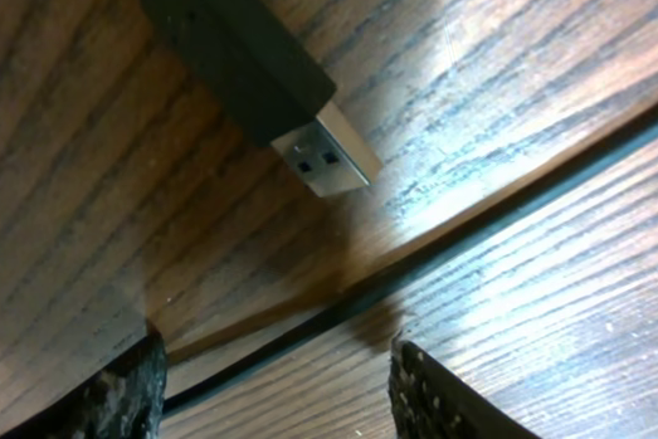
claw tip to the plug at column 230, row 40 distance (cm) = 7
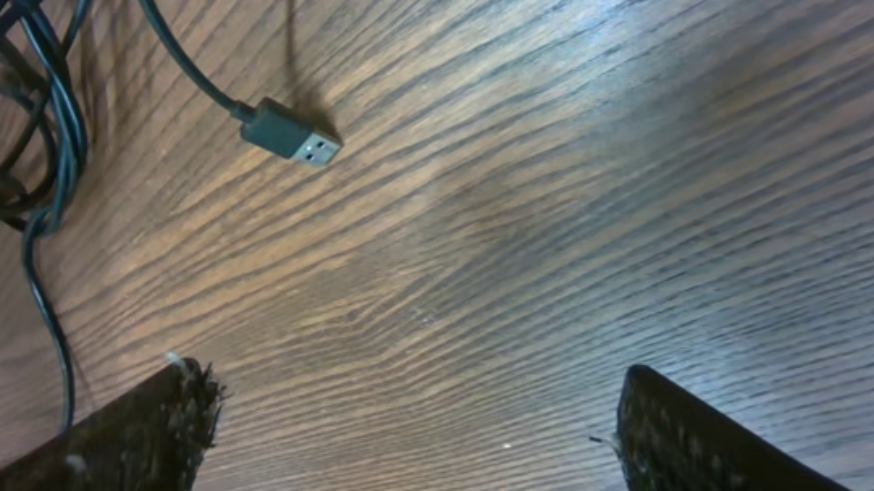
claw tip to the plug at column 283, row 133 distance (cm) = 10
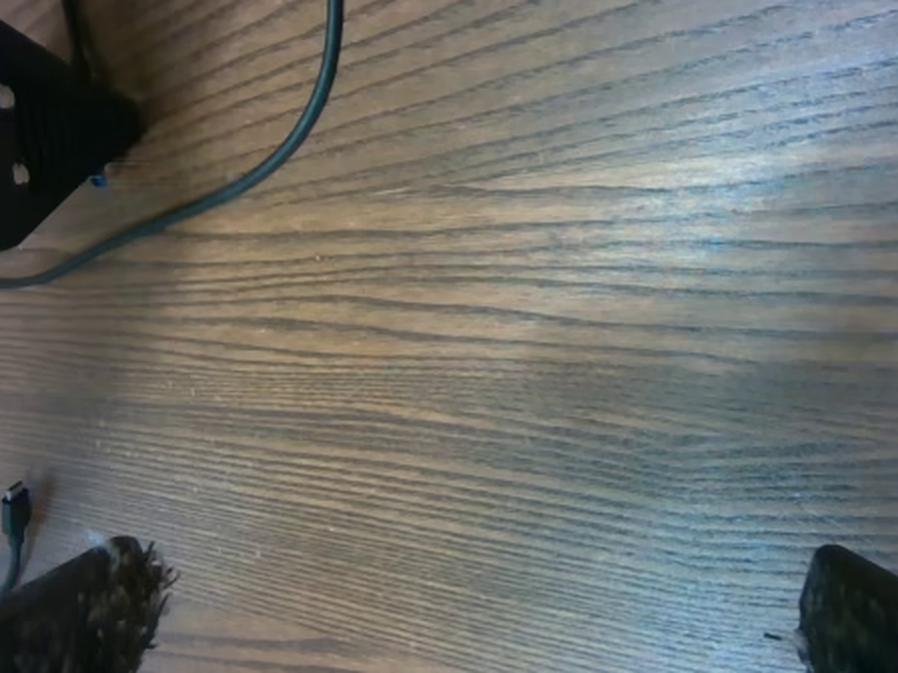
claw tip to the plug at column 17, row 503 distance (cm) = 33
